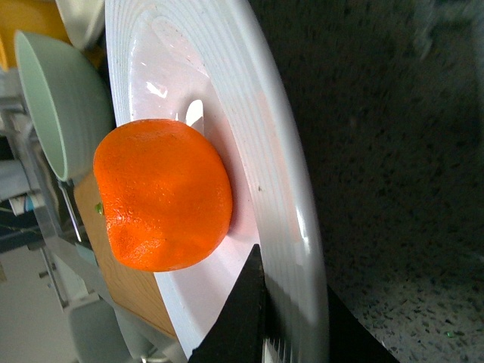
The z-distance from the camera to the plate is 6.9 centimetres.
The span of the orange from edge to edge is 5.6 centimetres.
Straight-line distance, the orange at column 162, row 193 to the plate at column 249, row 136: 6.8 centimetres.
